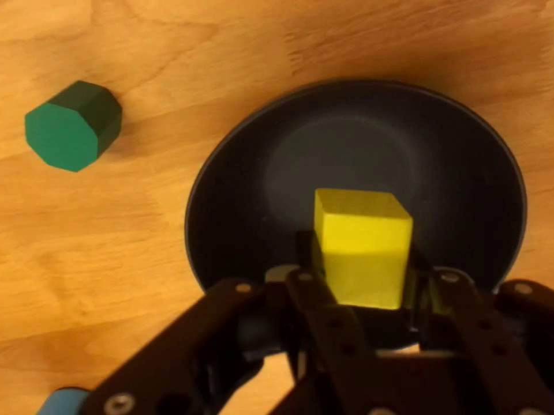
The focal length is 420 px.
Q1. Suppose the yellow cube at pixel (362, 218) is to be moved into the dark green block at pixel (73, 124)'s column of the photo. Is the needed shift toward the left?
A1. Yes.

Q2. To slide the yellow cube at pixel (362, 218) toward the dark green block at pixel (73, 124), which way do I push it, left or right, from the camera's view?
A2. Left.

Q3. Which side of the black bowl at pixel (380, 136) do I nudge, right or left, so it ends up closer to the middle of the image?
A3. Right.

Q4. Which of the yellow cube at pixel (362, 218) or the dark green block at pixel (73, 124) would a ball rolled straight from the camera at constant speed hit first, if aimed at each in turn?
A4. The yellow cube.

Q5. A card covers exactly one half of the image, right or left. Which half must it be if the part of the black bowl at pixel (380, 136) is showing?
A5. Left.

